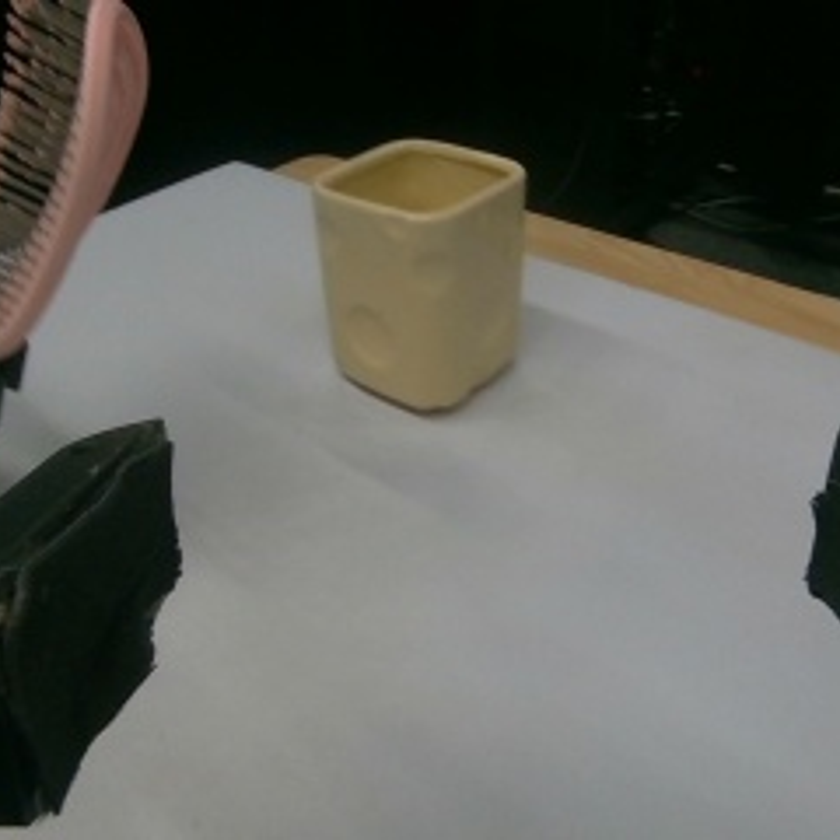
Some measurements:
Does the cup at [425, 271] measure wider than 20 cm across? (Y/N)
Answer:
N
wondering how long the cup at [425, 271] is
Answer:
13.9 cm
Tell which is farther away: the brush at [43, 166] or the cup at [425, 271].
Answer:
The cup
